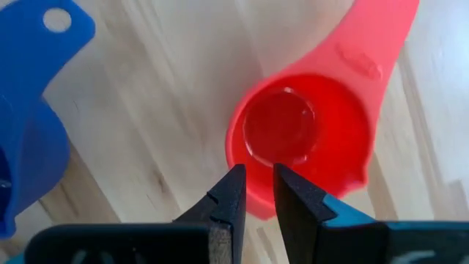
Input: Follow the gripper's pointing line: does it get within 0.6in of the red measuring cup at 305,117? Answer in JSON.
Output: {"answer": false}
Input: Estimate how much forward motion is left before the fingertips come level with the red measuring cup at 305,117. Answer in inches. Answer in JSON.
Output: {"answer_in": 2.3}
